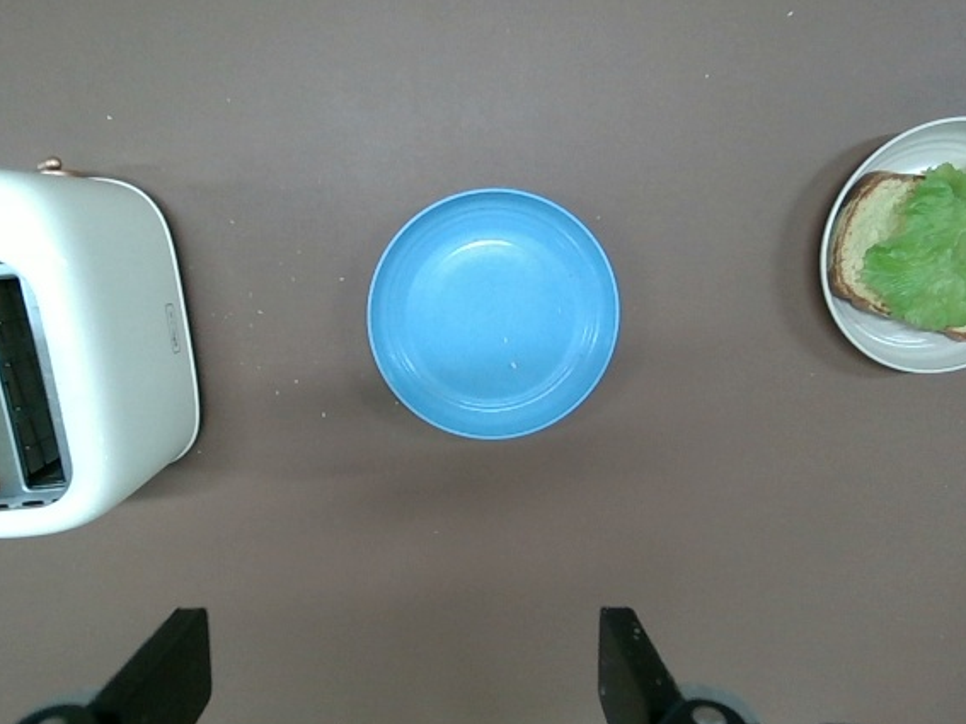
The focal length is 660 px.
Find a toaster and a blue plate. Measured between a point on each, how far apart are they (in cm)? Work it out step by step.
Toaster: pixel (51, 261), depth ≈ 37.3 cm
Blue plate: pixel (494, 309), depth ≈ 53.4 cm
Offset across the image ≈ 26.4 cm
Depth offset = 53.4 - 37.3 = 16.1 cm
Straight-line distance = sqrt(offset across the image^2 + depth offset^2) = sqrt(26.4^2 + 16.1^2) = 30.9 cm
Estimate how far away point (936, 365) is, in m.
0.54
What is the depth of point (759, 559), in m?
0.59
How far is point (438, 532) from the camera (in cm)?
58.1
